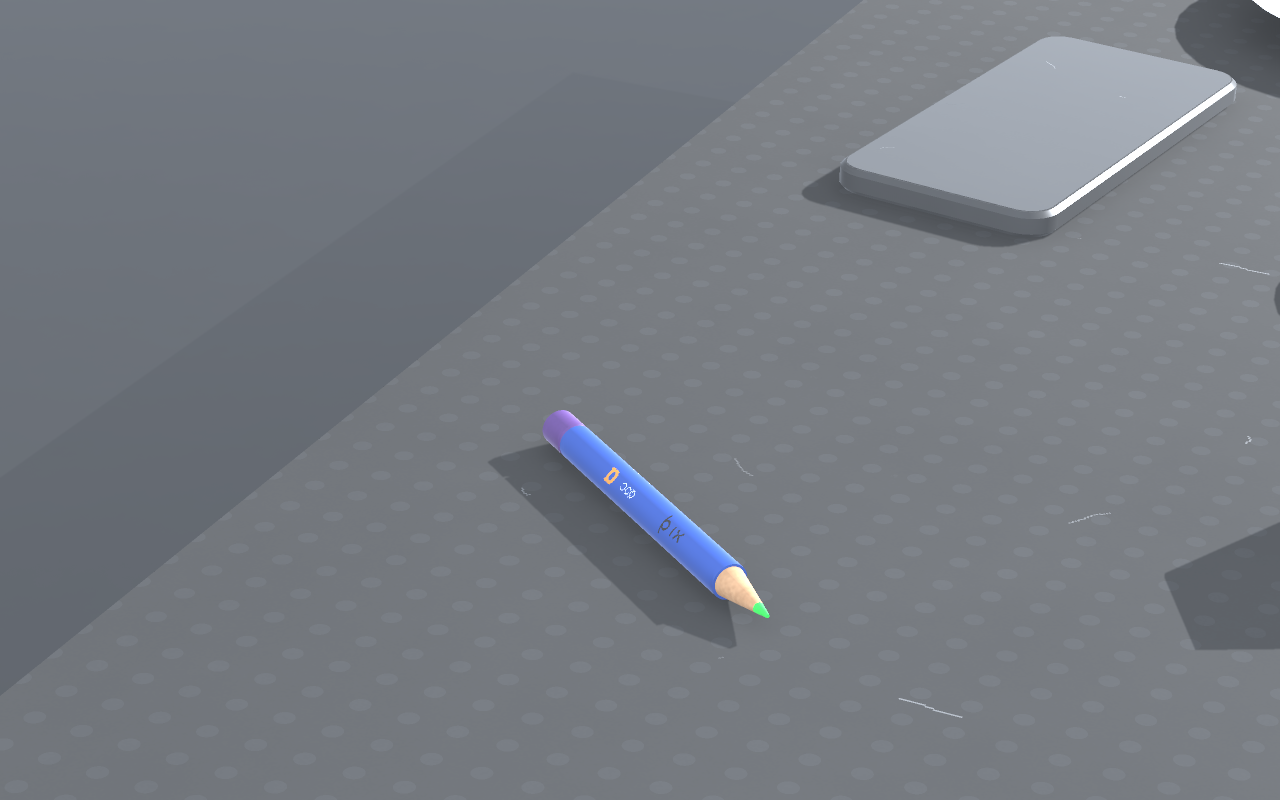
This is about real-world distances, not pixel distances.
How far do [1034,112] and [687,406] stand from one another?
228mm

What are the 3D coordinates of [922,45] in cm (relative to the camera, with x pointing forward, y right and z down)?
(105.9, 9.7, -12.2)

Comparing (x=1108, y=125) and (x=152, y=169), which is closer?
(x=1108, y=125)

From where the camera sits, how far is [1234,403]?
2.673 feet

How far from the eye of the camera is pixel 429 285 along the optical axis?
3101mm

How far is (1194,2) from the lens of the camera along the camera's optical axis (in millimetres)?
1106

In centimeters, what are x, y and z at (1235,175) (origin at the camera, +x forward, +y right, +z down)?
(95.9, 18.5, -7.0)

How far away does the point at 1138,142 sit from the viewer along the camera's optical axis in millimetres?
959

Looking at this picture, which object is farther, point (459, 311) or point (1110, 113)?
point (459, 311)

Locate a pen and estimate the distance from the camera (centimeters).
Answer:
(652, 511), 73.7 centimeters

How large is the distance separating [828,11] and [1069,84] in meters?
2.900

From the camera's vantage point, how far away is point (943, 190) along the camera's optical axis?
0.921 metres

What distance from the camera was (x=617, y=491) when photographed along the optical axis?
0.749 m

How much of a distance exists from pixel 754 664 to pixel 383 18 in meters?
3.187

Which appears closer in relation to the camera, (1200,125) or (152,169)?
(1200,125)

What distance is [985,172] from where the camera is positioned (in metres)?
0.934

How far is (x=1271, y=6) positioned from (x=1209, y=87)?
68 mm

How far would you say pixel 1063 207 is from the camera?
91.4cm
